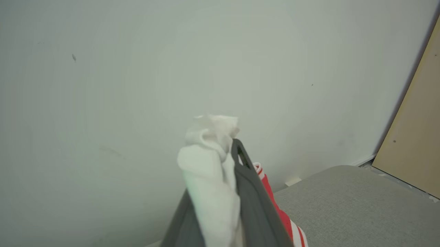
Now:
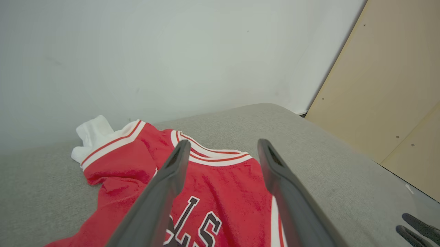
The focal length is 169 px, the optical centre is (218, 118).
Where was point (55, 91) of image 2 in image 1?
[115, 182]
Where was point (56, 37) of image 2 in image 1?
[121, 124]
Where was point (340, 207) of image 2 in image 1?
out of view
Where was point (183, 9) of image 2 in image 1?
[258, 73]
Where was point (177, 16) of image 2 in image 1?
[252, 82]
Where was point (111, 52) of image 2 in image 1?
[178, 132]
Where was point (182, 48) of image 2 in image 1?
[255, 115]
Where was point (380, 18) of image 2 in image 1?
out of view
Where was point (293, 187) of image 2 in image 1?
on the gripper
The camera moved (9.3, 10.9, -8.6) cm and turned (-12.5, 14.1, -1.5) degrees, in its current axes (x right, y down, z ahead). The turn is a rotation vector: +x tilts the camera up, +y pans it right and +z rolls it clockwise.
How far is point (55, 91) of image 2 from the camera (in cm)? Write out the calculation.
Match in image 1: (115, 182)
Lens distortion: too large to triangulate
Depth ~ 35.5 cm
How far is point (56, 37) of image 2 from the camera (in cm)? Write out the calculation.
Match in image 1: (121, 124)
Lens distortion: too large to triangulate
Depth ~ 31.2 cm
